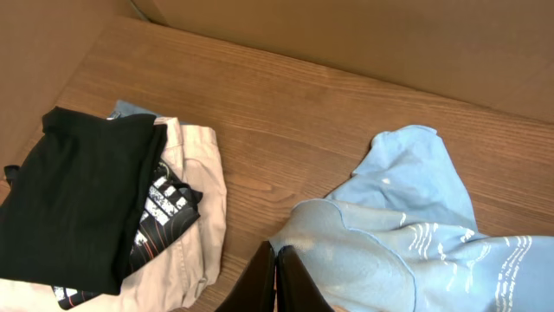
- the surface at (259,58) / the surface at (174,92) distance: 17.9 cm
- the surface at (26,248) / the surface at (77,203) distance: 6.5 cm
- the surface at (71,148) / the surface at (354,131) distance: 43.0 cm
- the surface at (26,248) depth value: 30.7 cm
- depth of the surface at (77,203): 33.0 cm
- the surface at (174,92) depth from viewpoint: 54.5 cm
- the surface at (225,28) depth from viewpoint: 55.9 cm
